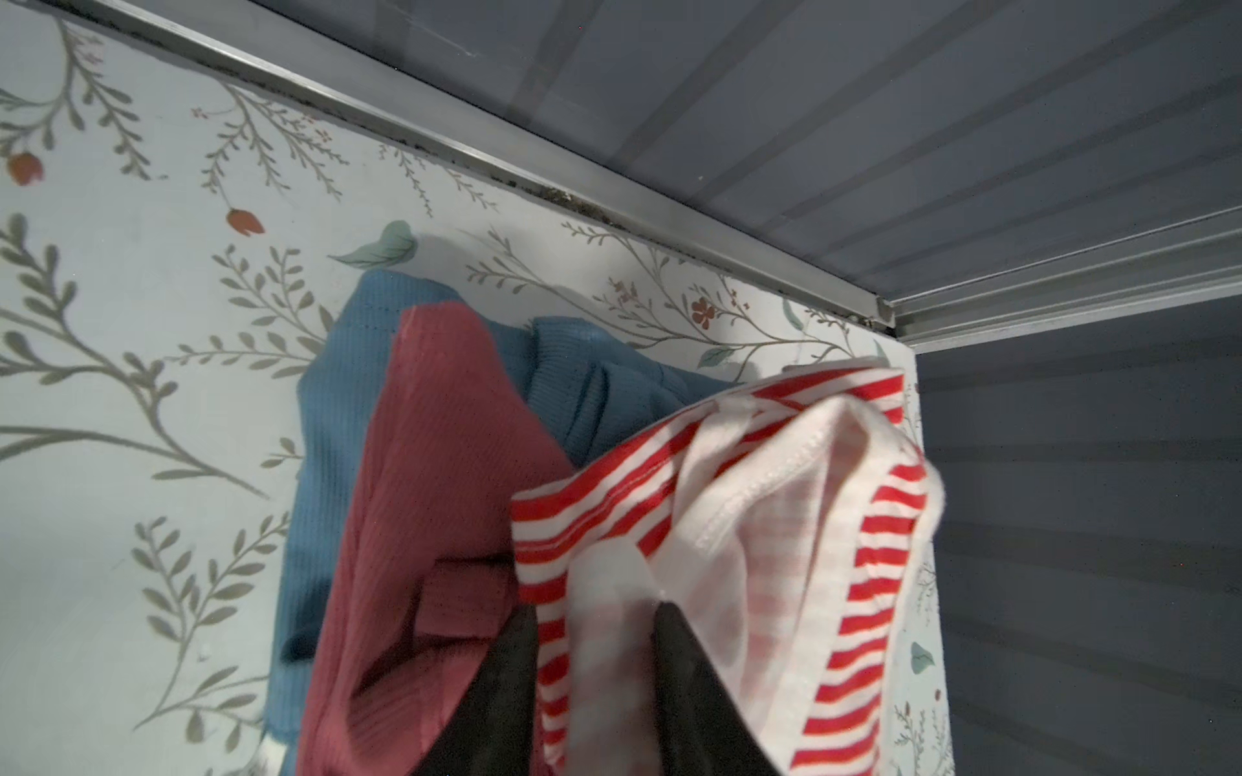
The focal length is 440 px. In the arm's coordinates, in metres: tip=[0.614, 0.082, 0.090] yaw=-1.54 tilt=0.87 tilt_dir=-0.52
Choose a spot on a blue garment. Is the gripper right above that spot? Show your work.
Blue garment: at (597, 392)
Spot straight below the gripper: (605, 629)
Error right in the picture ≈ 0.023 m
Error up in the picture ≈ 0.061 m
Picture right, in the arm's axes = (cos(yaw), sin(yaw)) = (cos(-1.54), sin(-1.54)) = (0.031, -1.000)
Picture up, in the arm's axes = (-sin(yaw), cos(yaw)) = (1.000, 0.031)
Move = error right × picture right + error up × picture up = 0.023 × (0.031, -1.000) + 0.061 × (1.000, 0.031) = (0.062, -0.021) m
New position = tip + move = (0.614, 0.082) + (0.062, -0.021) = (0.676, 0.061) m
Length of the move = √(0.062² + (-0.021)²) = 0.065 m
Lined up (within 0.02 m)? 0.065 ≥ 0.02, so no
